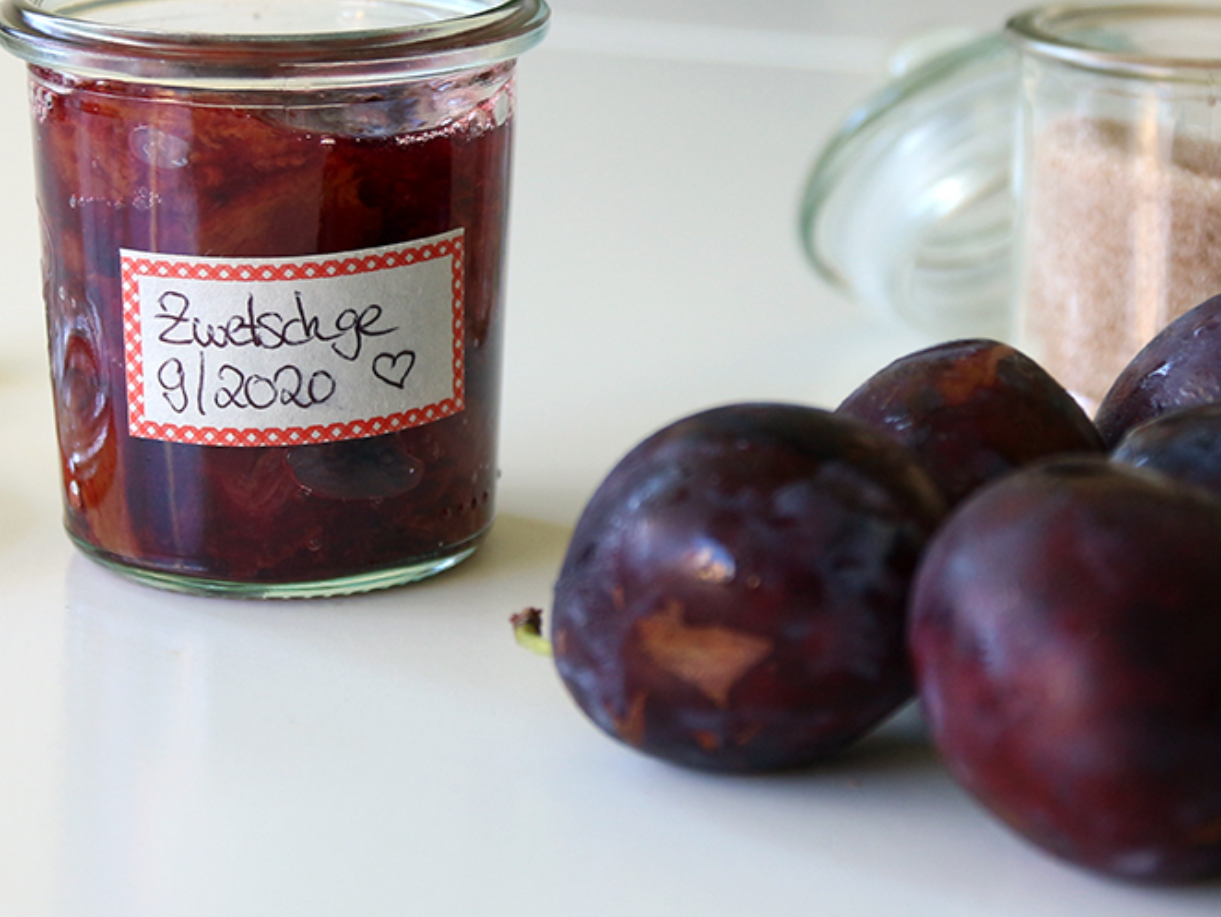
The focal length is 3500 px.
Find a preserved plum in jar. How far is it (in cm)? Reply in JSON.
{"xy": [277, 301], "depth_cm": 43.1}
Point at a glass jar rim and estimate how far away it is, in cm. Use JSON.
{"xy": [253, 54], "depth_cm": 42.6}
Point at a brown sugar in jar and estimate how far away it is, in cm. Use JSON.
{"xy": [1173, 238], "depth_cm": 50.4}
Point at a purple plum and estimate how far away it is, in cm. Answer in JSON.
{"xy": [1129, 670], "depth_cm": 35.9}
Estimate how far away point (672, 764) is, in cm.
40.2
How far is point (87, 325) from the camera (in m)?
0.442
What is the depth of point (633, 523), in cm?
38.7
